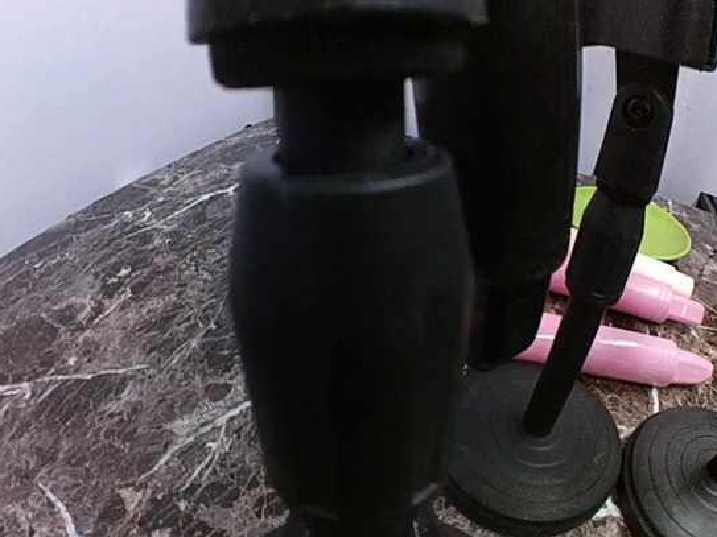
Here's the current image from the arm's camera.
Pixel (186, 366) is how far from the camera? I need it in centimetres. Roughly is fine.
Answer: ~27 centimetres
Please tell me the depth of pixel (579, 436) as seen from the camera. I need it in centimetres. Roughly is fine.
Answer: ~21 centimetres
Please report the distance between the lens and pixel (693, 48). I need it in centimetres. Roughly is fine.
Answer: ~9 centimetres
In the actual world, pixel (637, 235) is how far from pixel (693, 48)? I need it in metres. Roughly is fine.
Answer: ~0.07 metres
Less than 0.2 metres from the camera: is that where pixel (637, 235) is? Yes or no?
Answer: yes
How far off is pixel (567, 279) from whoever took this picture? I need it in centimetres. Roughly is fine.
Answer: ~16 centimetres
